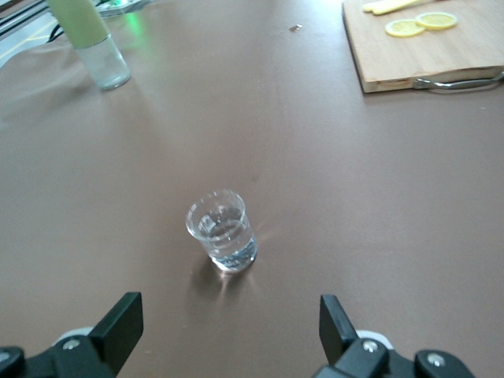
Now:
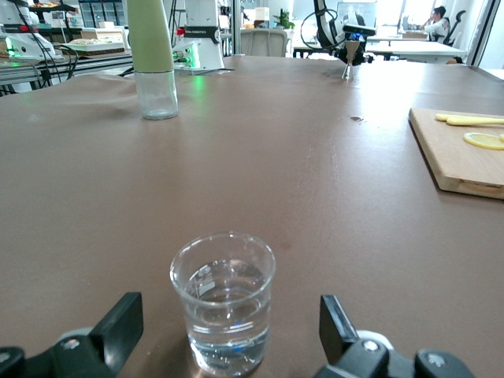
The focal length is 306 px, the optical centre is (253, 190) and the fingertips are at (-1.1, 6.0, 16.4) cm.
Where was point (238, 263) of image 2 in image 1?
[224, 207]
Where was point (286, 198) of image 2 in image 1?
[247, 138]
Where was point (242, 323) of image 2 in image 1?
[238, 239]
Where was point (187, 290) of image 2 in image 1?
[200, 234]
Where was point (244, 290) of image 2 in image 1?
[233, 220]
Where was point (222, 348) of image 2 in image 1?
[231, 256]
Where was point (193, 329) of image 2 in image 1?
[211, 252]
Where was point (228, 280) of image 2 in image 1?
[222, 218]
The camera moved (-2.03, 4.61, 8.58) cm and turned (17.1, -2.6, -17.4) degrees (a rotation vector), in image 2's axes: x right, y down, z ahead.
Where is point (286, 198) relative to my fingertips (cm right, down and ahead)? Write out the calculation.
Same point in image 1: (247, 138)
Lens distortion: small
Corrected for the turn = (247, 138) rotated by (-17.1, 2.6, 17.4) degrees = (263, 231)
Disparity in y = 231 - 198 = 33 px
Pixels from centre = 231 - 190 = 41 px
Depth = (focal length · move down - pixels from centre · move ahead) / disparity = (306 · 4.61 - 41 · 8.58) / 33 = (1410.66 - 351.78) / 33 = 1058.88 / 33 = 32.1 cm
Right of the camera = (x - centre x) · depth / focal length = (286 - 253) · 32.1 / 306 = 3.5 cm
Down from the camera = (y - centre y) · depth / focal length = (198 - 190) · 32.1 / 306 = 0.8 cm
From the fingertips = (right, down, depth) - fingertips = (3.5, 0.8, 32.1) - (-1.1, 6.0, 16.4) = (4.6, -5.2, 15.7) cm
Is that point where the fingertips would close? no
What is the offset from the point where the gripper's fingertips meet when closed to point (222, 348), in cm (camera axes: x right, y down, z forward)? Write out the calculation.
Same point in image 1: (231, 256)
Lens distortion: small
Corrected for the turn = (231, 256) rotated by (-17.1, 2.6, 17.4) degrees = (207, 350)
Disparity in x = 207 - 222 = -15 px
Pixels from centre = 207 - 253 = -46 px
Depth = (focal length · move right - pixels from centre · move ahead) / disparity = (306 · (-2.03) - (-46) · 8.58) / (-15) = (-621.18 - (-394.68)) / (-15) = -226.5 / (-15) = 15.1 cm
Right of the camera = (x - centre x) · depth / focal length = (222 - 253) · 15.1 / 306 = -1.5 cm
Down from the camera = (y - centre y) · depth / focal length = (348 - 190) · 15.1 / 306 = 7.8 cm
From the fingertips = (right, down, depth) - fingertips = (-1.5, 7.8, 15.1) - (-1.1, 6.0, 16.4) = (-0.4, 1.8, -1.3) cm
Is that point where the fingertips would close? maybe
